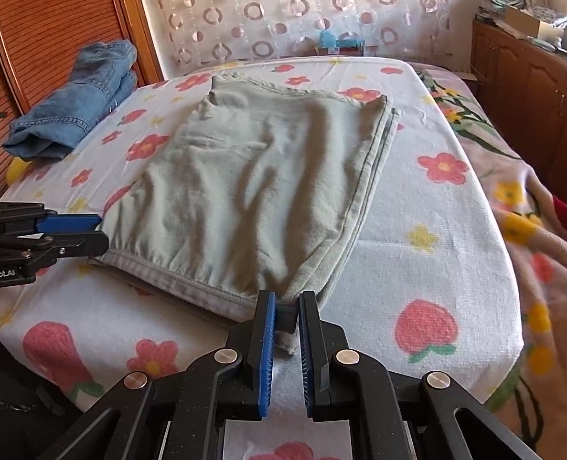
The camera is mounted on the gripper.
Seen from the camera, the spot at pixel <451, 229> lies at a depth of 168 mm.
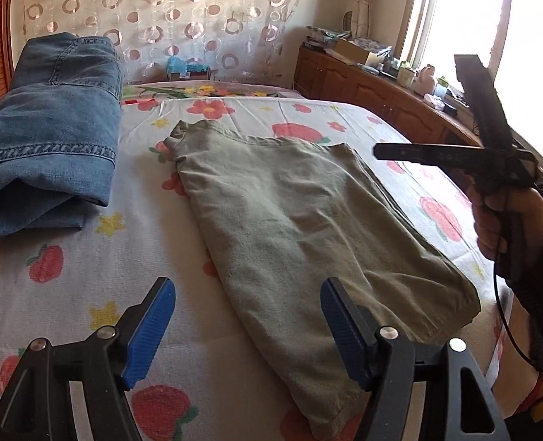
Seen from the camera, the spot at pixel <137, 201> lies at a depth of 186 mm.
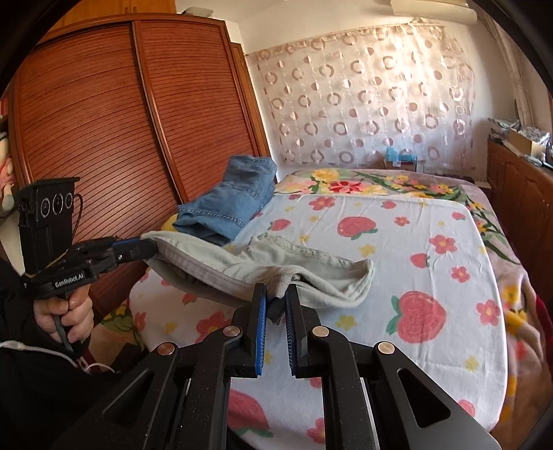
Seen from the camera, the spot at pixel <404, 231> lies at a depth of 327 mm.
